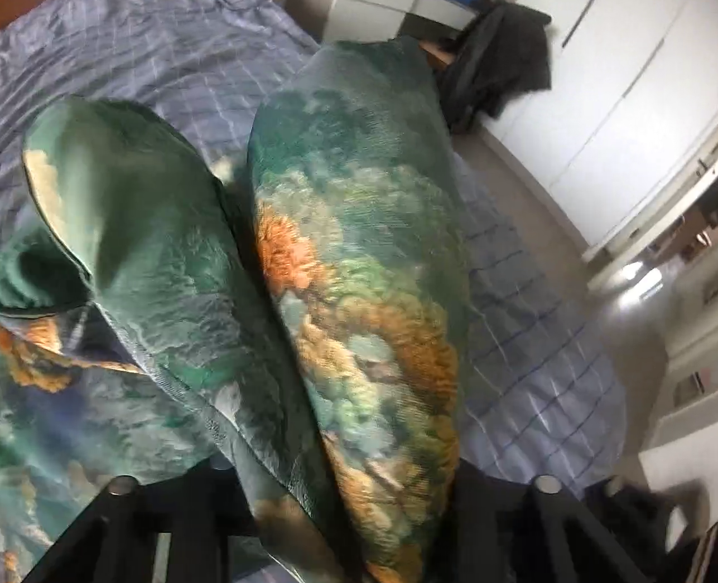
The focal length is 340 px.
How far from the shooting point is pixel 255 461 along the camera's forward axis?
6.9cm

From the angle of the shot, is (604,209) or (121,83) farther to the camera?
(604,209)

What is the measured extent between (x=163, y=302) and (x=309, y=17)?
179.8cm

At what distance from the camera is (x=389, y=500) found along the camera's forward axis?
66 mm

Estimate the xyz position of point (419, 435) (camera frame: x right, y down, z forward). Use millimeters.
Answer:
(13, 30, 68)

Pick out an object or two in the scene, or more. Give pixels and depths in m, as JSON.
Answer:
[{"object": "blue checked bedsheet", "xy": [139, 52], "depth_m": 0.557}]

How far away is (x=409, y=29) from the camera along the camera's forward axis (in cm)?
156.9

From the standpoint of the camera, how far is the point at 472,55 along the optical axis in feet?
4.446

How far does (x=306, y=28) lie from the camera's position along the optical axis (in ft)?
4.325

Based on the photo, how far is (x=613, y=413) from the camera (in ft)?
1.334

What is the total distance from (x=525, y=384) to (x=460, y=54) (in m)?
1.718

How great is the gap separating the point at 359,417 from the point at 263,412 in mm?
22

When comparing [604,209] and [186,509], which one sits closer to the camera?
[186,509]

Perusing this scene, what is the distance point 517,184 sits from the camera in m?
1.881

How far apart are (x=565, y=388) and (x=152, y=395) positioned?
47.2 cm

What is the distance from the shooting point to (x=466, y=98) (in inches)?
60.17

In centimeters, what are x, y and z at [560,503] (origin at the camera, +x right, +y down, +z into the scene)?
(5.0, 5.0, 6.1)

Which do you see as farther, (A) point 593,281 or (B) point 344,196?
(A) point 593,281
